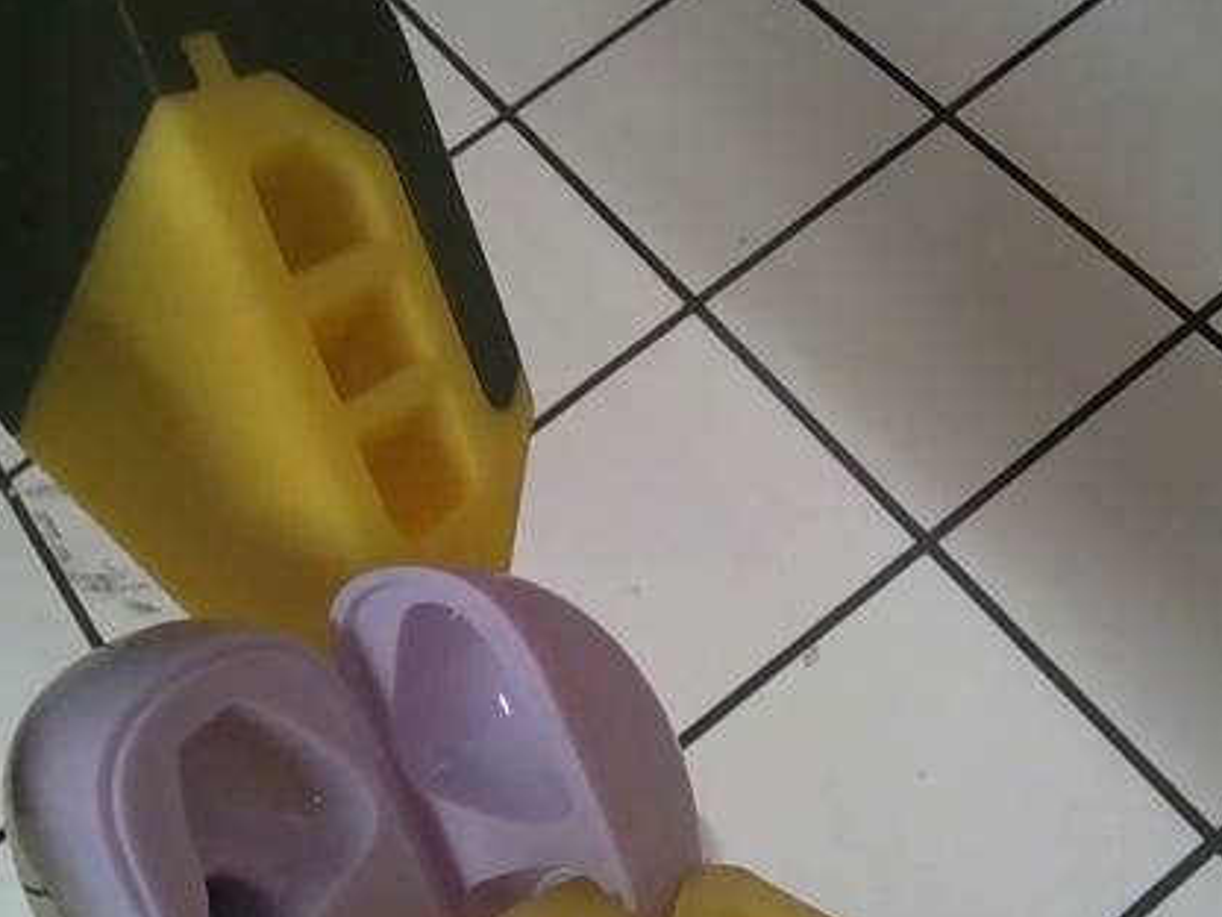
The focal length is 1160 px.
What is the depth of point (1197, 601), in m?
0.295
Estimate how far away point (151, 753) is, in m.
0.075
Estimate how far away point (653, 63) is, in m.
0.384
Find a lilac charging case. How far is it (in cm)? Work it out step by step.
Location: (251, 821)
Edges: (32, 907), (659, 707)
Span in the image = √((659 - 32)² + (907 - 707)²) = 658 px
Physical span ≈ 4.7 cm
Distance = focal length × physical span / span in the image = 1160 × 4.7 / 658 = 8.3 cm
